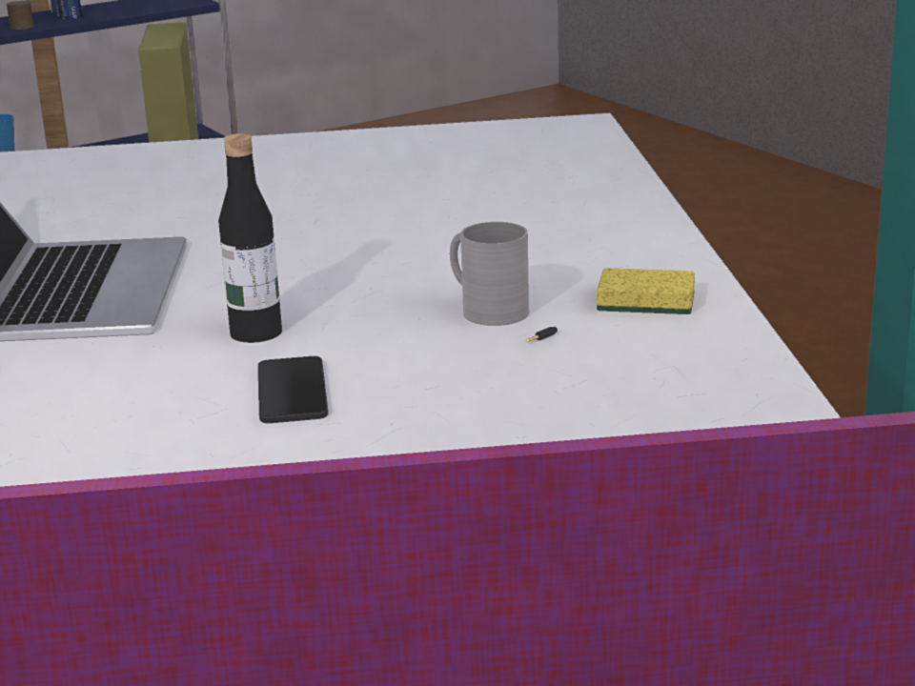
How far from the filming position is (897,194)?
3027 millimetres

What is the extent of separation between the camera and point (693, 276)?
1824 mm

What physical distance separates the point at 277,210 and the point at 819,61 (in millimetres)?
3063

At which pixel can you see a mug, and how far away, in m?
(493,272), 1.753 m

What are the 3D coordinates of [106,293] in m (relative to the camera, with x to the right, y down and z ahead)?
(-0.425, -0.059, 1.882)

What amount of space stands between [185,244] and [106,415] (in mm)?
491

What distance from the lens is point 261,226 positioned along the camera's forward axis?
1.712 meters

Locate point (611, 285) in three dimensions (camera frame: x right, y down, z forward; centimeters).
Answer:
(17.9, -6.7, 180.6)

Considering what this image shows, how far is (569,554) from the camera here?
1262mm

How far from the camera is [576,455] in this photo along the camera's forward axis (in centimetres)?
122.6

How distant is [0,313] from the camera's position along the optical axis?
1832 mm

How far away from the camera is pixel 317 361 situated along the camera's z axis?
1685 millimetres

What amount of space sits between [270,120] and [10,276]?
3.578m

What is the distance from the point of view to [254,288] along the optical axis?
1734mm

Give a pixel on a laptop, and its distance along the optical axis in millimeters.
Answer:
(83, 285), 1909 millimeters

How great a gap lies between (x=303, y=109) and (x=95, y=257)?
11.753ft

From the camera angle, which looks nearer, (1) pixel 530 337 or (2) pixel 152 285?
(1) pixel 530 337

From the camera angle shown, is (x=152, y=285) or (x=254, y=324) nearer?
(x=254, y=324)

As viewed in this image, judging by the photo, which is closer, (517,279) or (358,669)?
(358,669)
